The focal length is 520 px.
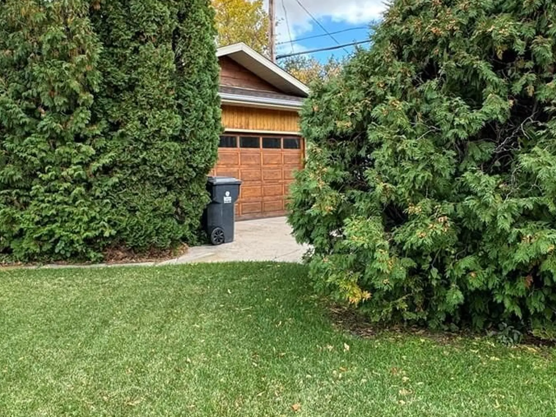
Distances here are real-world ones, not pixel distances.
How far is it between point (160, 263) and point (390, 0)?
16.3 feet

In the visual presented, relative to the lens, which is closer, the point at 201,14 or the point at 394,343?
the point at 394,343

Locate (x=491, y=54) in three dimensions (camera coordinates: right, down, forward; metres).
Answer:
(1.55, -1.13, 4.08)

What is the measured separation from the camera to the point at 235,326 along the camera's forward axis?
4.66 metres

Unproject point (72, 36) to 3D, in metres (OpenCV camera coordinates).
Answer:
(-2.97, -2.44, 7.25)

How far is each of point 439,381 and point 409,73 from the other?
2295 mm

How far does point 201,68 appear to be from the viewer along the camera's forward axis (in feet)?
27.9

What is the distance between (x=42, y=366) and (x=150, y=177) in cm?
477

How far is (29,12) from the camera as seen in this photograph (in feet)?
23.2

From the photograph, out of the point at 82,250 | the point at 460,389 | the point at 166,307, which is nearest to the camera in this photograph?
the point at 460,389

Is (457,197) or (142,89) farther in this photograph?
(142,89)

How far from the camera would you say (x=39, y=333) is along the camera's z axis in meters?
4.38

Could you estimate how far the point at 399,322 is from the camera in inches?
187

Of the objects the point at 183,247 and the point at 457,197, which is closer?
the point at 457,197

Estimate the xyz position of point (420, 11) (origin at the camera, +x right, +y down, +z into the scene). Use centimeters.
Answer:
(107, -154, 426)

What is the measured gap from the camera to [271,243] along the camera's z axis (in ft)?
30.2

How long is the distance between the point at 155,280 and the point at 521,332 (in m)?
4.06

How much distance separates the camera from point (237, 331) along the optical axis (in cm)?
453

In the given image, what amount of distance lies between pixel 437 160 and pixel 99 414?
2878 millimetres

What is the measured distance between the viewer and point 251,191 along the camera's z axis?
41.6 ft

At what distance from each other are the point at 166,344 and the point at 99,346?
53cm

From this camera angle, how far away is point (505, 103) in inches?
153

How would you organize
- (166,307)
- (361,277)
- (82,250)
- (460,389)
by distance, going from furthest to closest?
1. (82,250)
2. (166,307)
3. (361,277)
4. (460,389)
